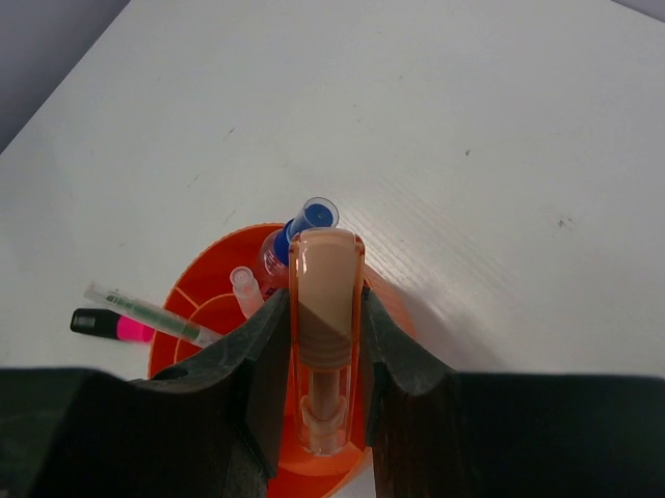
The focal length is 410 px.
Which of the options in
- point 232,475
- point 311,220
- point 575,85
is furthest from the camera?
point 575,85

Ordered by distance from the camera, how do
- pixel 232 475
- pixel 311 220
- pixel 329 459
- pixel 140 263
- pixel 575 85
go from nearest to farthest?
pixel 232 475 < pixel 311 220 < pixel 329 459 < pixel 575 85 < pixel 140 263

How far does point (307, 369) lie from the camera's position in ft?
0.465

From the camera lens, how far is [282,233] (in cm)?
19.9

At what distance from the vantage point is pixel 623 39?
0.276m

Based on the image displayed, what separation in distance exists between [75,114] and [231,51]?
0.236 metres

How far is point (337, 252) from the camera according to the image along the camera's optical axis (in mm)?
134

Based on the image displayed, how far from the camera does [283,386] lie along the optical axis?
114 mm

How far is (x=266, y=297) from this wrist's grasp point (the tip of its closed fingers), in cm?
7.3

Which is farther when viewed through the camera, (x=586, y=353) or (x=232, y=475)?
(x=586, y=353)

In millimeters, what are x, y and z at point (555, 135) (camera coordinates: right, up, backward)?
(146, 76, -276)

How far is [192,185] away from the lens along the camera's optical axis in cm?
39.4

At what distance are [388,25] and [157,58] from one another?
281 mm

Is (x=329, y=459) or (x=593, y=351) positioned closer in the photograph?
(x=593, y=351)

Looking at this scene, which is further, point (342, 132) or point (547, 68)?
point (342, 132)

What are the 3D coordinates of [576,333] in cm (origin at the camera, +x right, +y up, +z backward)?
(14.0, -5.2, -24.1)

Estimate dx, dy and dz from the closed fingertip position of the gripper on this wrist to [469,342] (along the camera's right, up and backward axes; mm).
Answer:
(88, -43, -113)

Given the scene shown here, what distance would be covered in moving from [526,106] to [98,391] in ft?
1.041

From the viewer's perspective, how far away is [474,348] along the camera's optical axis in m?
0.260

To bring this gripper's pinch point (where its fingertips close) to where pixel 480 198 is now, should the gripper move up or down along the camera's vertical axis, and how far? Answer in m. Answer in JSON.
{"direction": "up", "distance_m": 0.052}

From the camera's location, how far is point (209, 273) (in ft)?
0.818

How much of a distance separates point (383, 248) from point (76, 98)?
46.7 centimetres

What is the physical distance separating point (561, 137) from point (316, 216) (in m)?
0.196

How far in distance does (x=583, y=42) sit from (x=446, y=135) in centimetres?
11.3

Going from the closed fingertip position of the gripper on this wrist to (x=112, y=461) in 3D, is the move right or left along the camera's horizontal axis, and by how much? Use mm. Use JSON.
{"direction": "left", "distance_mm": 16}

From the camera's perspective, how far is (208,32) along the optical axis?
448mm

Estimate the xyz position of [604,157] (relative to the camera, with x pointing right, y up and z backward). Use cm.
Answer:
(17.0, 5.8, -26.1)
